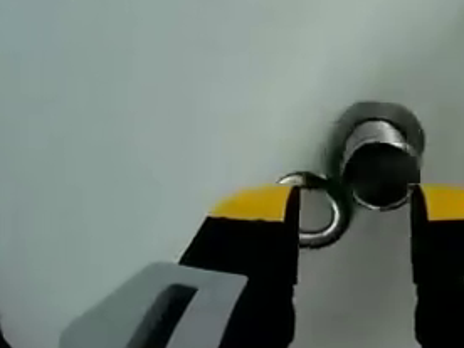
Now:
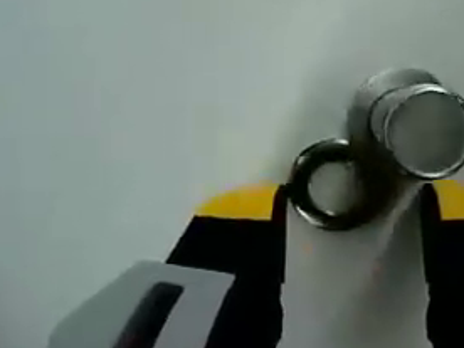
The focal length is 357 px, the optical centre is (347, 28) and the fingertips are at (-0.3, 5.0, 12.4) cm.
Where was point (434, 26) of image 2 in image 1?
[427, 67]
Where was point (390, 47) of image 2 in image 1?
[382, 81]
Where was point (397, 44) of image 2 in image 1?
[389, 79]
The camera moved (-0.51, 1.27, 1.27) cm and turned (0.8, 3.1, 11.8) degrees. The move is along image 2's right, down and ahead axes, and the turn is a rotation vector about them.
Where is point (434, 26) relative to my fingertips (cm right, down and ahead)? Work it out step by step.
Match in image 1: (427, 67)
Lens distortion: small
With the camera's turn undone = (427, 67) rotated by (-0.8, -3.1, -11.8) degrees = (414, 56)
Disparity in y = 56 - 26 = 30 px
Pixels from centre = 56 - 28 = 28 px
Depth = (focal length * move down - pixels from centre * move ahead) / disparity = (357 * 1.27 - 28 * 1.27) / 30 = (453.39 - 35.56) / 30 = 417.83 / 30 = 13.9 cm
Right of the camera = (x - centre x) * depth / focal length = (434 - 347) * 13.9 / 357 = 3.4 cm
Down from the camera = (y - centre y) * depth / focal length = (26 - 28) * 13.9 / 357 = -0.1 cm
From the fingertips = (right, down, depth) - fingertips = (3.4, -0.1, 13.9) - (-0.3, 5.0, 12.4) = (3.7, -5.1, 1.5) cm
Between the fingers? no
